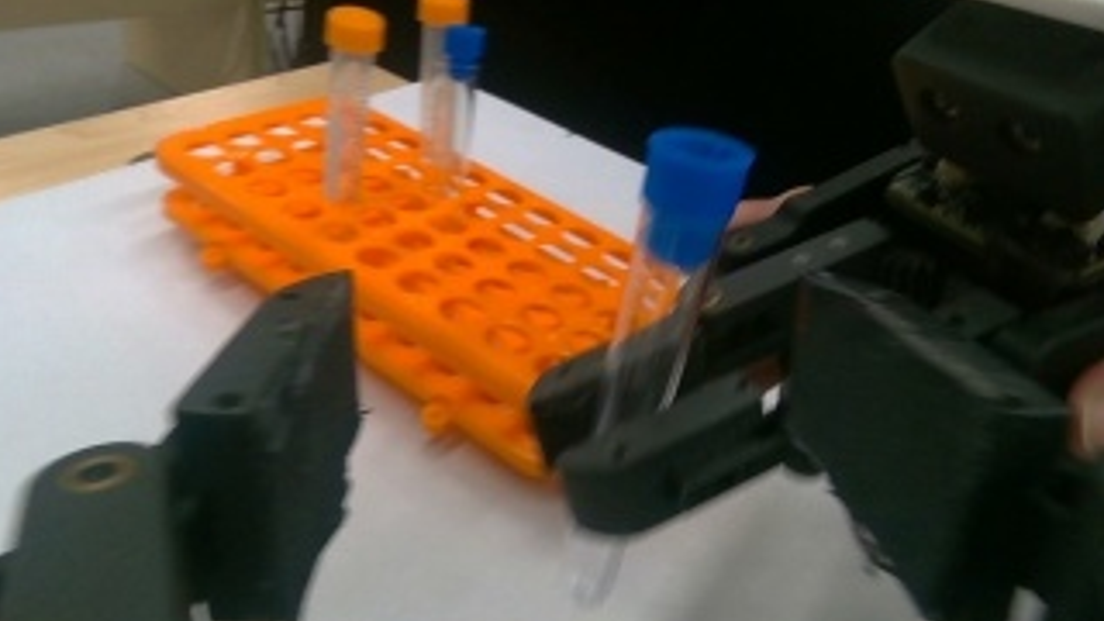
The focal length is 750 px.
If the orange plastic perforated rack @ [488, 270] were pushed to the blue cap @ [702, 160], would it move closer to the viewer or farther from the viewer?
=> closer
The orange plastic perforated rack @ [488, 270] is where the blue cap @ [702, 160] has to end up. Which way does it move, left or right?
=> left
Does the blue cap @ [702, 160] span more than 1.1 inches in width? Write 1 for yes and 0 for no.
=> 0
